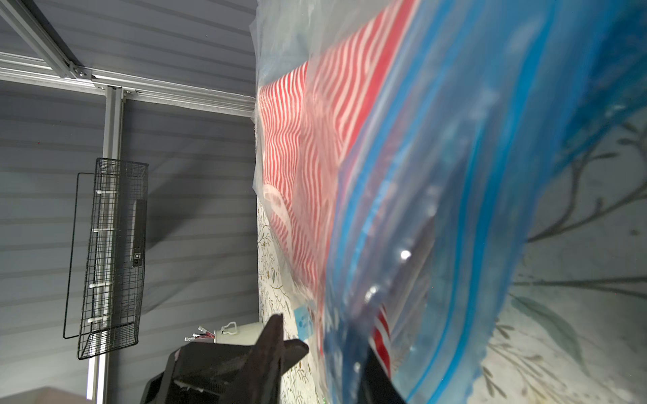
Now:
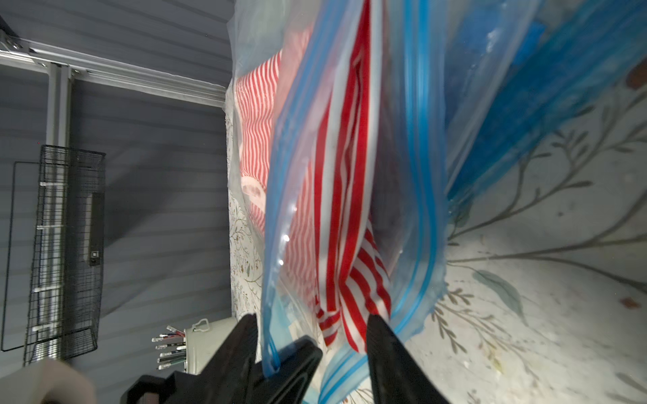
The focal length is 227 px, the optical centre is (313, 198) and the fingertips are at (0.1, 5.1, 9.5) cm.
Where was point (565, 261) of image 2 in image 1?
[641, 295]
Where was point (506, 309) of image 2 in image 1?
[559, 351]
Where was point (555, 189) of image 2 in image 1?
[625, 200]
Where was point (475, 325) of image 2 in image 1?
[517, 365]
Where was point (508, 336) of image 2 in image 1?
[562, 385]
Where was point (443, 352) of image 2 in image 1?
[477, 392]
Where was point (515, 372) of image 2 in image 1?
out of view
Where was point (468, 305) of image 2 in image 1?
[507, 339]
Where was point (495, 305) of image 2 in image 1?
[543, 343]
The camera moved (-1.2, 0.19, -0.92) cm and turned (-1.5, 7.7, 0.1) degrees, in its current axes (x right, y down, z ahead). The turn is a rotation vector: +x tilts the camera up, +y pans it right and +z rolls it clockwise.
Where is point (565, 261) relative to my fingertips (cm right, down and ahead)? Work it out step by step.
Same point in image 1: (641, 295)
Lens distortion: small
Without the rotation = (641, 295) rotated by (1.5, -7.7, -0.1) degrees = (559, 273)
Shift in y = 273 - 261 = 12 px
Pixels from centre = 273 - 198 = 75 px
Depth = (focal length * move down - pixels from centre * move ahead) / shift = (227 * 0.19 - 75 * (-0.92)) / 12 = (43.13 - (-69)) / 12 = 112.13 / 12 = 9.3 cm
Right of the camera ~ 10.4 cm
Down from the camera ~ 2.4 cm
Offset = (right, down, depth) - fingertips = (10.4, 2.4, 9.3) - (0.1, 5.1, 9.5) = (10.3, -2.7, -0.2) cm
Between the fingers? no
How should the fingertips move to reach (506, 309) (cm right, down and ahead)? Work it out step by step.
Same point in image 1: (559, 351)
Lens distortion: small, but non-square pixels can throw off triangulation
Depth by eye ~ 11.2 cm
Right of the camera ~ 9.6 cm
Down from the camera ~ 5.1 cm
Offset = (right, down, depth) - fingertips = (9.6, 5.1, 11.2) - (0.1, 5.1, 9.5) = (9.5, 0.0, 1.7) cm
Between the fingers? no
